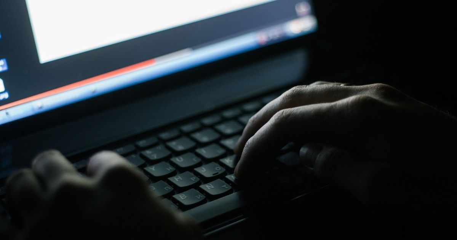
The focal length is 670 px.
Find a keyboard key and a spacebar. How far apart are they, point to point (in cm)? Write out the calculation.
Keyboard key: at (190, 198), depth: about 33.6 cm
Spacebar: at (219, 207), depth: about 33.2 cm
Difference across the image: about 1.5 cm
Depth difference = 33.6 - 33.2 = 0.4 cm
Straight-line distance = sqrt(difference across the image^2 + depth difference^2) = sqrt(1.5^2 + 0.4^2) = 1.6 cm
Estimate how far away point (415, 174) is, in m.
0.330
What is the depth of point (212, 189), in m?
0.344
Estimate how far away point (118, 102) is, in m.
0.439
